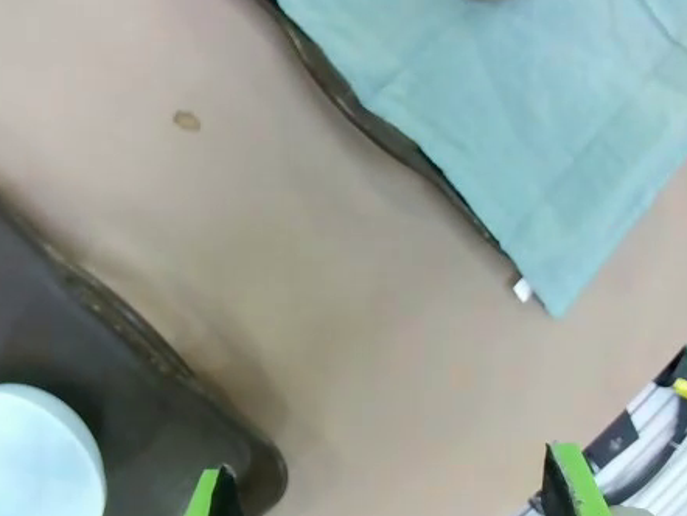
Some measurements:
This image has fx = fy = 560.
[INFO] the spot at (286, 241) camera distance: 325mm
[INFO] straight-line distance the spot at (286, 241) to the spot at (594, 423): 265mm
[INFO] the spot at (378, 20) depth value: 293mm
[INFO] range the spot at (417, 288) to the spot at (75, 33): 255mm
